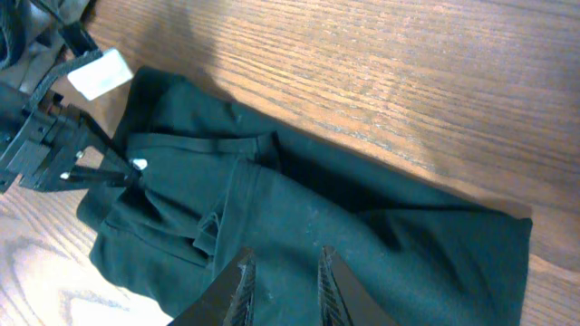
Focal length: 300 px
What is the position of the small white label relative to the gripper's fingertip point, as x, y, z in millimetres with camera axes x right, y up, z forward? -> (-147, 106, 142)
